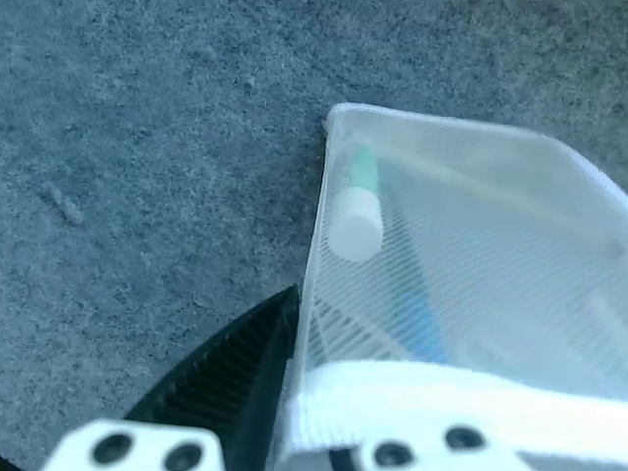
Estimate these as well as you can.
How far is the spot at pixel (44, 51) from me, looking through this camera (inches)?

roughly 8.9 inches

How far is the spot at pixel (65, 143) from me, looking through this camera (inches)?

roughly 9.2 inches

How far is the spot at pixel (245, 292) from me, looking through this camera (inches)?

roughly 10.0 inches

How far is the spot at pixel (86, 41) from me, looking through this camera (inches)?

roughly 8.9 inches

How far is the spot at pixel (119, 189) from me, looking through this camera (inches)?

roughly 9.5 inches

